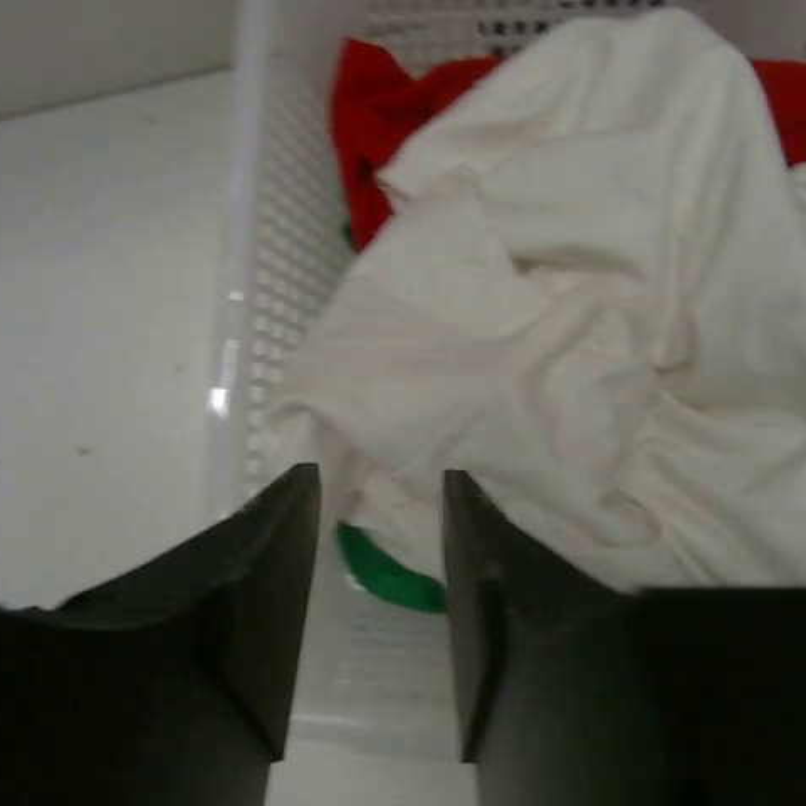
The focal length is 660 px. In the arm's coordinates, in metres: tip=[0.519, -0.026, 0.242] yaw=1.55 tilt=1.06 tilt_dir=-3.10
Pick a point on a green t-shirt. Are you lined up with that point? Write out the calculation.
Green t-shirt: pixel (397, 581)
Going straight down, the gripper lands at: (423, 505)
Gap right in the image ≈ -0.017 m
Gap up in the image ≈ -0.035 m
Image right, in the arm's axes = (cos(yaw), sin(yaw)) = (cos(1.55), sin(1.55)) = (0.021, 1.000)
Image up, in the arm's axes = (-sin(yaw), cos(yaw)) = (-1.000, 0.021)
Move = gap right * image right + gap up * image up = -0.017 * (0.021, 1.000) + (-0.035) * (-1.000, 0.021) = (0.035, -0.018) m
Target = tip + move = (0.519, -0.026) + (0.035, -0.018) = (0.554, -0.044) m
Distance to move = sqrt(0.035^2 + (-0.018)^2) = 0.039 m
Lined up (within 0.02 m)? 0.039 >= 0.02, so no
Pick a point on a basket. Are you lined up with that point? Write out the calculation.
Basket: pixel (251, 303)
Going straight down, the gripper lands at: (423, 505)
Gap right in the image ≈ -0.072 m
Gap up in the image ≈ 0.085 m
Image right, in the arm's axes = (cos(yaw), sin(yaw)) = (cos(1.55), sin(1.55)) = (0.021, 1.000)
Image up, in the arm's axes = (-sin(yaw), cos(yaw)) = (-1.000, 0.021)
Move = gap right * image right + gap up * image up = -0.072 * (0.021, 1.000) + 0.085 * (-1.000, 0.021) = (-0.087, -0.070) m
Target = tip + move = (0.519, -0.026) + (-0.087, -0.070) = (0.432, -0.096) m
Distance to move = sqrt((-0.087)^2 + (-0.070)^2) = 0.112 m
Lined up (within 0.02 m)? 0.112 >= 0.02, so no
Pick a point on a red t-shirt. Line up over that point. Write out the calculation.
Red t-shirt: pixel (390, 93)
Going straight down, the gripper lands at: (423, 505)
Gap right in the image ≈ -0.019 m
Gap up in the image ≈ 0.205 m
Image right, in the arm's axes = (cos(yaw), sin(yaw)) = (cos(1.55), sin(1.55)) = (0.021, 1.000)
Image up, in the arm's axes = (-sin(yaw), cos(yaw)) = (-1.000, 0.021)
Move = gap right * image right + gap up * image up = -0.019 * (0.021, 1.000) + 0.205 * (-1.000, 0.021) = (-0.205, -0.015) m
Target = tip + move = (0.519, -0.026) + (-0.205, -0.015) = (0.314, -0.041) m
Distance to move = sqrt((-0.205)^2 + (-0.015)^2) = 0.206 m
Already lined up (within 0.02 m)? 0.206 >= 0.02, so no
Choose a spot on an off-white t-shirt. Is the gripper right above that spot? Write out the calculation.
Off-white t-shirt: pixel (607, 336)
Going straight down, the gripper lands at: (423, 505)
Gap right in the image ≈ 0.076 m
Gap up in the image ≈ 0.069 m
Image right, in the arm's axes = (cos(yaw), sin(yaw)) = (cos(1.55), sin(1.55)) = (0.021, 1.000)
Image up, in the arm's axes = (-sin(yaw), cos(yaw)) = (-1.000, 0.021)
Move = gap right * image right + gap up * image up = 0.076 * (0.021, 1.000) + 0.069 * (-1.000, 0.021) = (-0.067, 0.077) m
Target = tip + move = (0.519, -0.026) + (-0.067, 0.077) = (0.452, 0.051) m
Distance to move = sqrt((-0.067)^2 + 0.077^2) = 0.102 m
Lined up (within 0.02 m)? 0.102 >= 0.02, so no
